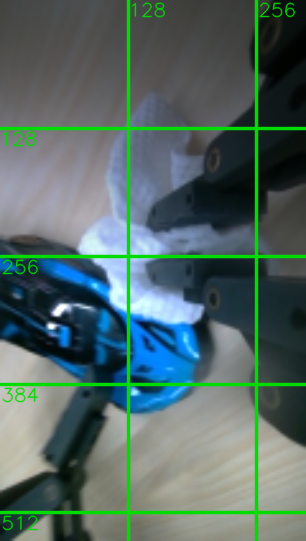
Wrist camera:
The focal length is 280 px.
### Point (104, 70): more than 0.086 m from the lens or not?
yes

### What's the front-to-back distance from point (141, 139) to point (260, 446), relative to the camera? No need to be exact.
approximately 0.04 m

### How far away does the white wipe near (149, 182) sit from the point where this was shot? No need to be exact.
approximately 0.09 m

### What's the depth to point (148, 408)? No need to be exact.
approximately 0.13 m

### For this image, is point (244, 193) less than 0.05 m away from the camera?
no

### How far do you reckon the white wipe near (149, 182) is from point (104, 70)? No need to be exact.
approximately 0.08 m

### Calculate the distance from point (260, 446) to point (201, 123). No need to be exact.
approximately 0.15 m

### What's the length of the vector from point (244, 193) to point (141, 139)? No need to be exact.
approximately 0.04 m

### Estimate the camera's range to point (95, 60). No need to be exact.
approximately 0.13 m

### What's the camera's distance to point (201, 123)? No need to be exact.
approximately 0.12 m

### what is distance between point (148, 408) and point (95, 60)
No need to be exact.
approximately 0.17 m

